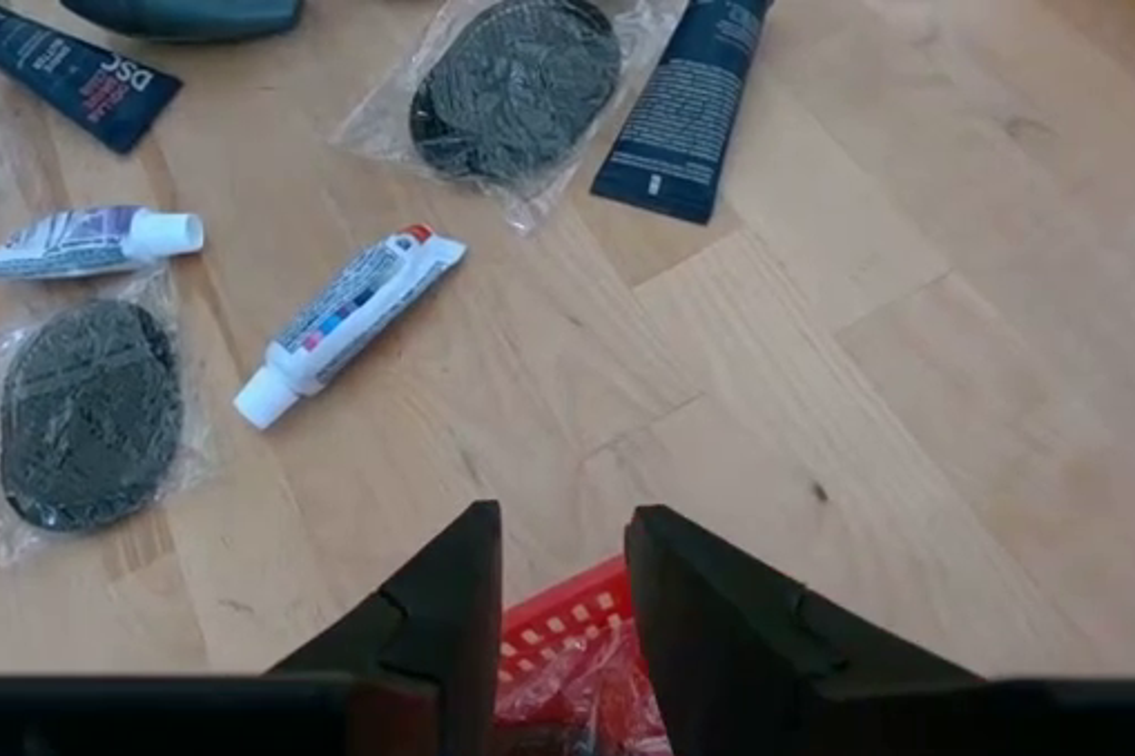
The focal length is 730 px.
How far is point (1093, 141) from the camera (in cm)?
24.6
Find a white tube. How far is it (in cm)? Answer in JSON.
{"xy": [382, 282], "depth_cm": 26.1}
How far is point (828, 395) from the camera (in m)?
0.233
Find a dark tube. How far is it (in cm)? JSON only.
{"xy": [658, 175], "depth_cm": 26.4}
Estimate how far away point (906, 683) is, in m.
0.057
